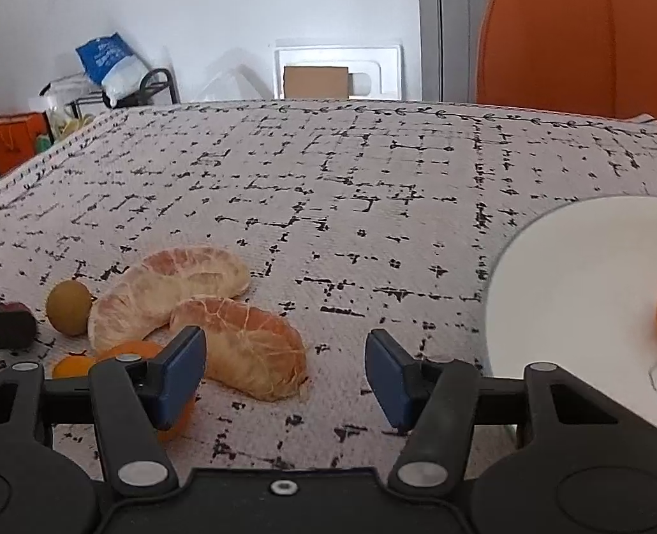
Query: Using depth, how far is point <447, 73> from point <487, 418>?
a. 106.0 cm
b. 164.1 cm
c. 254.1 cm
d. 393.2 cm
Result: b.
Query: Taking point <487, 418> as the reference, how far behind it is point <261, 7> in depth?
a. 297.3 cm
b. 147.0 cm
Result: b.
Query: Between point <192, 293> and point <100, 51>, what's the distance?
a. 46.5 cm
b. 183.7 cm
c. 92.4 cm
d. 365.2 cm
Result: b.
Query: Would you say point <476, 182> or point <447, 73> is farther from the camera?
a. point <476, 182>
b. point <447, 73>
Result: b.
